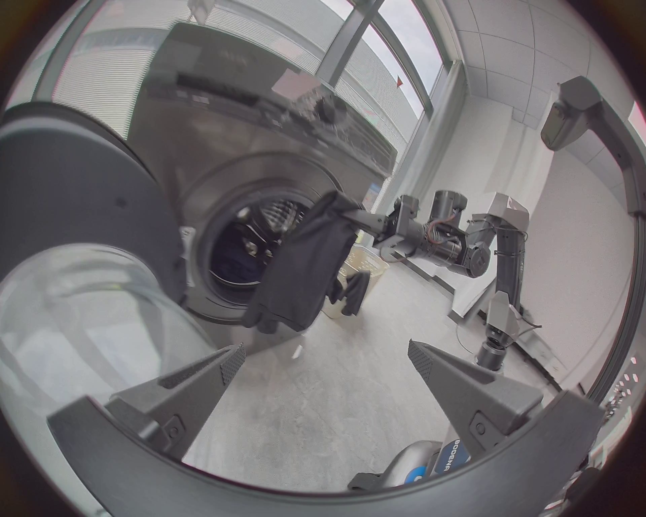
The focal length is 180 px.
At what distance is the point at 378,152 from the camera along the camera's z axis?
389mm

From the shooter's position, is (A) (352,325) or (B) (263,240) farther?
(A) (352,325)

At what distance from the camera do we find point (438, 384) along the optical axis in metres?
0.062

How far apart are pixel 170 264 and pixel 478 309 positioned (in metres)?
2.186

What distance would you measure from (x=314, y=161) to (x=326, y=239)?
16.7cm

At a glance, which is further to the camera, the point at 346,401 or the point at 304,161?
the point at 346,401

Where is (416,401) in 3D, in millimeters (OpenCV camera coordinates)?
(451, 692, 629)

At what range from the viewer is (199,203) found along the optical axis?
0.233m

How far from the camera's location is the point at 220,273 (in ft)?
1.635

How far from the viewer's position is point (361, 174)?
40.3cm

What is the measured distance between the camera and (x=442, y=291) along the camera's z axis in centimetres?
211.8

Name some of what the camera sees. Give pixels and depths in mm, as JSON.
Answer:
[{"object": "laundry basket", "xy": [367, 259], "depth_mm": 1126}]

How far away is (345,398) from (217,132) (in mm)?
854

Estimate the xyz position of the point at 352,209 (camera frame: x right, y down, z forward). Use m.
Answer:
(0.043, -0.072, 0.251)

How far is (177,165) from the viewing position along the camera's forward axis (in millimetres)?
177

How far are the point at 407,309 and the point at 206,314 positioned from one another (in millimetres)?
1444

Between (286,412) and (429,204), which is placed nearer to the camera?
(286,412)

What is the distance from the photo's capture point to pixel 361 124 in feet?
1.033
